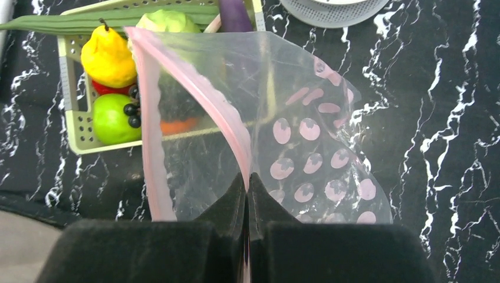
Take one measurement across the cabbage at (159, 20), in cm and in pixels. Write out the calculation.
True size ≈ 6.5 cm
Edges: (140, 20), (193, 22)
Size in the image = sqrt((193 - 140)^2 + (22 - 20)^2) = 53 px
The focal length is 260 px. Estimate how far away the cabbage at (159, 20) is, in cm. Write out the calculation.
Depth = focal length * true size / size in the image = 260 * 6.5 / 53 = 31.9 cm
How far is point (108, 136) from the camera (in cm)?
36.2
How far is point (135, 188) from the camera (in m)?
0.433
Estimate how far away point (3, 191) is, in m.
0.468
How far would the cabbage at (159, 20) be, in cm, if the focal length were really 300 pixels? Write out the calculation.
Depth = focal length * true size / size in the image = 300 * 6.5 / 53 = 36.8 cm
